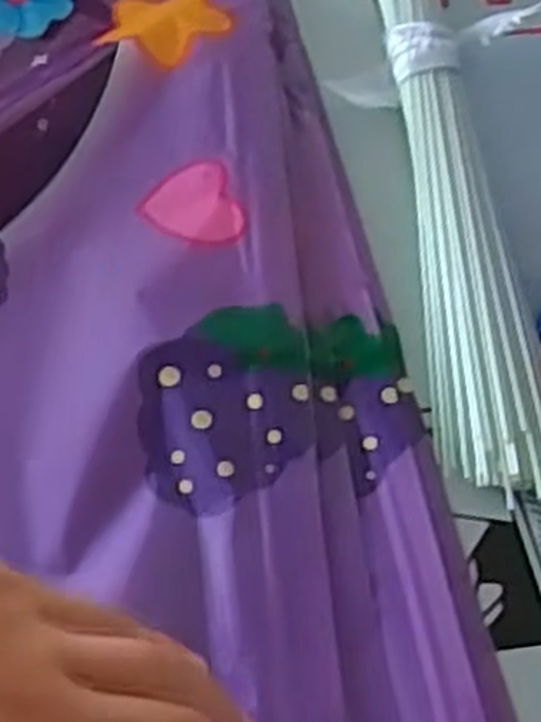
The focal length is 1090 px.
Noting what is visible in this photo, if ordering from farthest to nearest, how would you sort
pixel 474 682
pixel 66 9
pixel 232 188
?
pixel 66 9
pixel 232 188
pixel 474 682

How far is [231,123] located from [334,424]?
0.460ft

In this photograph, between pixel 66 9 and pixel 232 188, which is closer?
pixel 232 188

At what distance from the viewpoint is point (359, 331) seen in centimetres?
41.5

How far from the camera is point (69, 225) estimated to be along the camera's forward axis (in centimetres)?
42.8

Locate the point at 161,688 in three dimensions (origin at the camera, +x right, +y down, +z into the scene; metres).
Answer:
(-0.030, 0.089, 0.291)

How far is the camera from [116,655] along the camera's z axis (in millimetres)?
293

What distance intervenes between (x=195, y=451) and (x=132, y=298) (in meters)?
0.067

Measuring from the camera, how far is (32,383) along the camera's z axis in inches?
15.54

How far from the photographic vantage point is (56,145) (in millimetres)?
441

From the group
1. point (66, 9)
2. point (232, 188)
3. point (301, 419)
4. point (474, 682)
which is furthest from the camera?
point (66, 9)

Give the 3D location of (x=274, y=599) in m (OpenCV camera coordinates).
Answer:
(0.001, 0.079, 0.358)

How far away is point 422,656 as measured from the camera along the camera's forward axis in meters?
0.354

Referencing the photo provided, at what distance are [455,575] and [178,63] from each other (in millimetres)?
245

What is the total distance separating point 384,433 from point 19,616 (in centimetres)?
15.7

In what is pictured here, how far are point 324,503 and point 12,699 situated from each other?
0.463 ft

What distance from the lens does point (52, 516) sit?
0.373 meters

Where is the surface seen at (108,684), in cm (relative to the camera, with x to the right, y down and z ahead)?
(-4.3, 8.6, 28.7)

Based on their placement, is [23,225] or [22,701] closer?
[22,701]

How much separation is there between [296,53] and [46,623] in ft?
0.963

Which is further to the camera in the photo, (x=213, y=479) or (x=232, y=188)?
(x=232, y=188)

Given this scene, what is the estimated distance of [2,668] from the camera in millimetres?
273

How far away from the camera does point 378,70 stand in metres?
0.494
